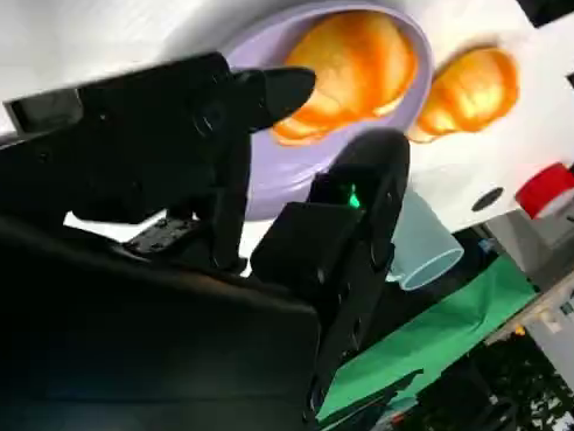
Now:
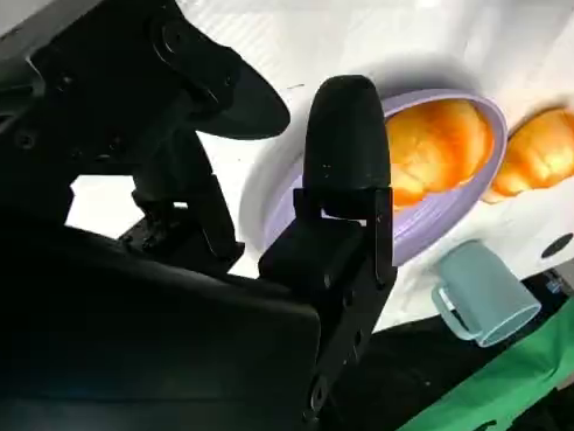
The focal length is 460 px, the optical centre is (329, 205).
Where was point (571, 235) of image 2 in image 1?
[500, 189]
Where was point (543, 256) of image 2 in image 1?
[473, 209]
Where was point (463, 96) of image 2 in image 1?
[382, 9]
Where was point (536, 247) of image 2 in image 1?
[466, 199]
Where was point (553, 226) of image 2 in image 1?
[484, 179]
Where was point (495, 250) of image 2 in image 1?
[425, 197]
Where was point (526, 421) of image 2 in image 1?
[454, 372]
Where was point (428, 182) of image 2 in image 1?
[345, 103]
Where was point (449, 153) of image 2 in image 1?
[366, 71]
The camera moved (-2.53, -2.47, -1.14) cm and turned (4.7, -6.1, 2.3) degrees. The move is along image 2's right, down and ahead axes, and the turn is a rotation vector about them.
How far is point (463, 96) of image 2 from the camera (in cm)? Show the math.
Same point in image 1: (382, 9)
Lens distortion: small
With the camera's turn undone = (382, 9) rotated by (-4.7, 6.1, -2.3) degrees = (423, 46)
Parallax in y = 46 - 96 = -50 px
Pixels from centre = 46 - 205 = -159 px
Depth = (focal length * move down - pixels from centre * move ahead) / parallax = (460 * (-2.47) - (-159) * (-1.14)) / (-50) = (-1136.2 - 181.26) / (-50) = -1317.46 / (-50) = 26.3 cm
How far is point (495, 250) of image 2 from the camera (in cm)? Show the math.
Same point in image 1: (425, 197)
Lens distortion: small
With the camera's turn undone = (425, 197) rotated by (-4.7, 6.1, -2.3) degrees = (478, 230)
Parallax in y = 230 - 250 = -20 px
Pixels from centre = 230 - 205 = 25 px
Depth = (focal length * move down - pixels from centre * move ahead) / parallax = (460 * (-2.47) - 25 * (-1.14)) / (-20) = (-1136.2 - (-28.5)) / (-20) = -1107.7 / (-20) = 55.4 cm
